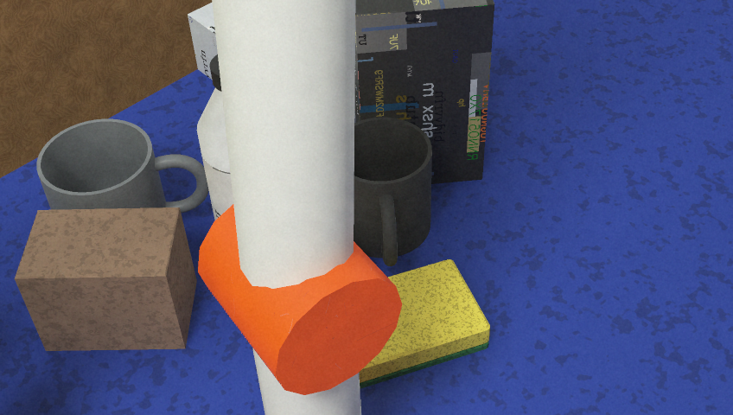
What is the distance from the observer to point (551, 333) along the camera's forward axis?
2.262ft

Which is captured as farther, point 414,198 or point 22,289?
point 414,198

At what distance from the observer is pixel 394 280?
2.286 feet

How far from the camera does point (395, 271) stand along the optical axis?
734 mm

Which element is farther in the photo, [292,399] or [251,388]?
[251,388]

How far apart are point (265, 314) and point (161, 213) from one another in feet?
0.88

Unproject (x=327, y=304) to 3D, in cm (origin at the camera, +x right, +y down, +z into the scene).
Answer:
(-1.7, 4.2, 42.2)

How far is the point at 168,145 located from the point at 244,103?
1.625 feet

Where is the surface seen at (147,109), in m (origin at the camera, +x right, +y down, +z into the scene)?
(-0.196, -0.088, 0.880)

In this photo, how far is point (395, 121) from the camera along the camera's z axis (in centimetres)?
73.8

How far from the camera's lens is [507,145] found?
830 mm

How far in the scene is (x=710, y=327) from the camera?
68.9 centimetres

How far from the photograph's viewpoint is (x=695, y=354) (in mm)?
672

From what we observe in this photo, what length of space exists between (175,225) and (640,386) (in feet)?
1.08

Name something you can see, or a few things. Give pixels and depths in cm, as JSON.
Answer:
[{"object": "mug", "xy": [394, 199], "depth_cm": 70.2}]

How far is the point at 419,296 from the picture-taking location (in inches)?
27.00

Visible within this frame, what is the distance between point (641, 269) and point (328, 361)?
35.7cm

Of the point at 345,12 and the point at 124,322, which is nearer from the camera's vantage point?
the point at 345,12
